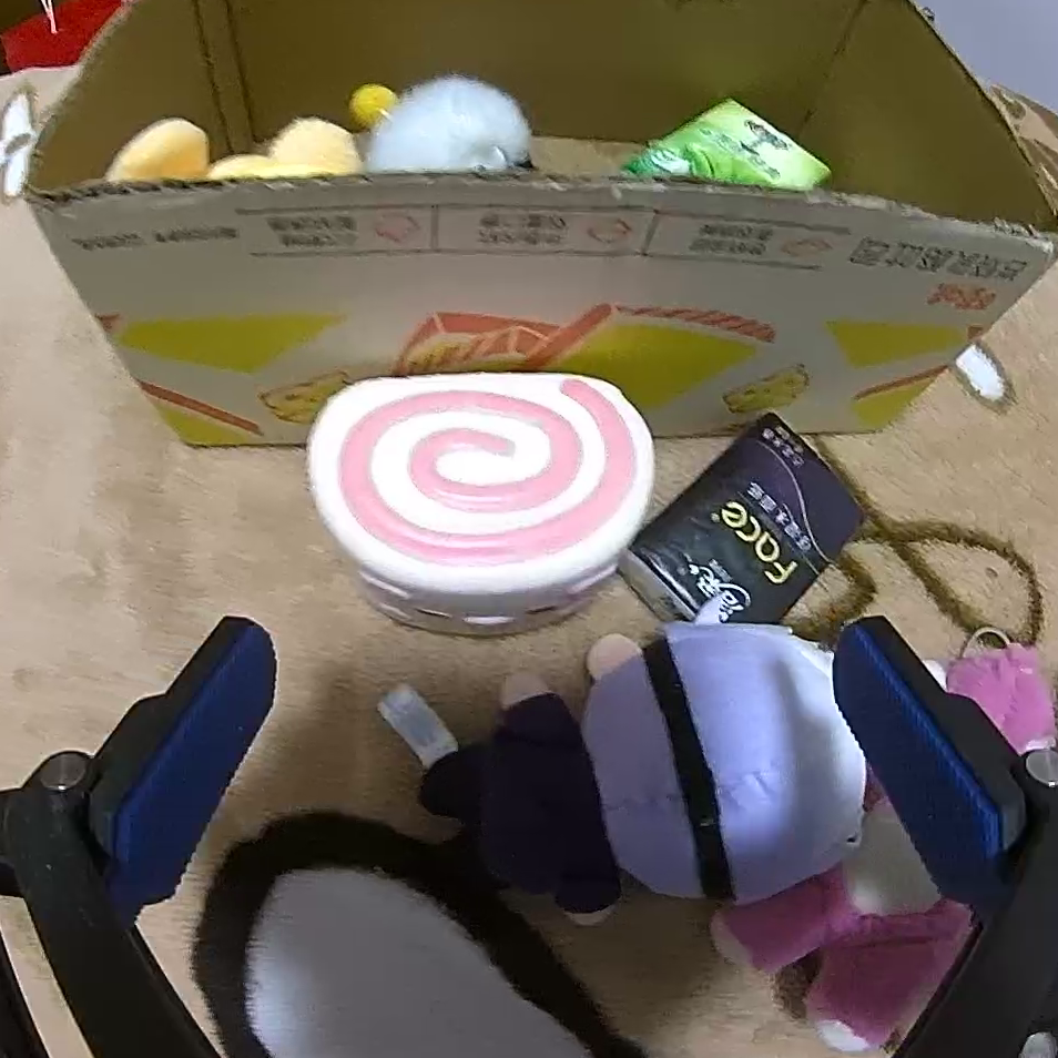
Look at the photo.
- Compared with the left side of the image, does the right side show less or more of the black tissue pack near (741, 532)?
- More
- Was the camera aimed too far left to have the pink plush bear centred?
- Yes
